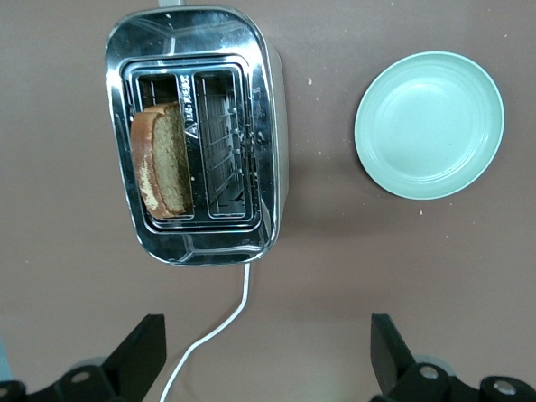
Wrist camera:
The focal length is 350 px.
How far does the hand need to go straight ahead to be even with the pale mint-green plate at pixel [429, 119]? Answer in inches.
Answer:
13.2 inches.
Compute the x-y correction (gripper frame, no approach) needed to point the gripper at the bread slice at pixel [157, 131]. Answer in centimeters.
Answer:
Left 10.8 centimeters, up 10.0 centimeters.
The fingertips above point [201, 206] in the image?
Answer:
No.
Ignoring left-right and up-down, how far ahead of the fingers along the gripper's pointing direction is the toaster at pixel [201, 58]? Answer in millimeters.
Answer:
158 millimeters.
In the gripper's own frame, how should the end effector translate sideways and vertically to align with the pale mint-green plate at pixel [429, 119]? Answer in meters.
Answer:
Right 0.203 meters, up 0.130 meters.
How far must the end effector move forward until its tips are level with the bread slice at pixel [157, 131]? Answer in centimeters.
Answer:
15.0 centimeters.
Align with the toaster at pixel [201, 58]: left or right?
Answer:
Left.
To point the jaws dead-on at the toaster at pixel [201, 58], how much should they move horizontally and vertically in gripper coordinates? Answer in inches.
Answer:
Left 2.7 inches, up 6.5 inches.
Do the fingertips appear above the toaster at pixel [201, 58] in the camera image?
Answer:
No.
